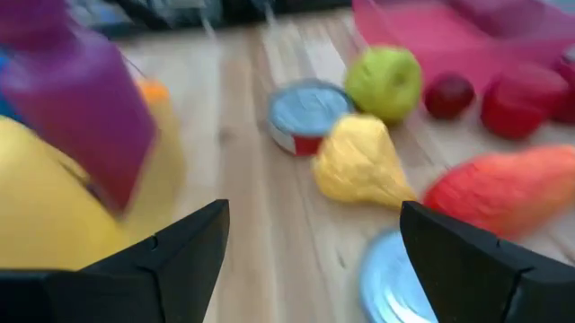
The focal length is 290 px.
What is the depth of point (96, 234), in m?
0.18
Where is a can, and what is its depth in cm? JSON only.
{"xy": [310, 103], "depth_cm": 29.8}
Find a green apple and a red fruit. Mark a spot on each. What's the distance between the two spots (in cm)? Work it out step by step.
Green apple: at (384, 81), depth: about 26.6 cm
Red fruit: at (450, 93), depth: about 28.6 cm
Difference in the image plane: about 7.3 cm
Depth difference = 28.6 - 26.6 = 2.0 cm
Distance = sqrt(difference in the image plane^2 + depth difference^2) = sqrt(7.3^2 + 2.0^2) = 7.6 cm
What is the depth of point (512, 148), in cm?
27.9
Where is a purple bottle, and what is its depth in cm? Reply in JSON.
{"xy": [68, 88], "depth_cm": 16.7}
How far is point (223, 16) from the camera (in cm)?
51.1
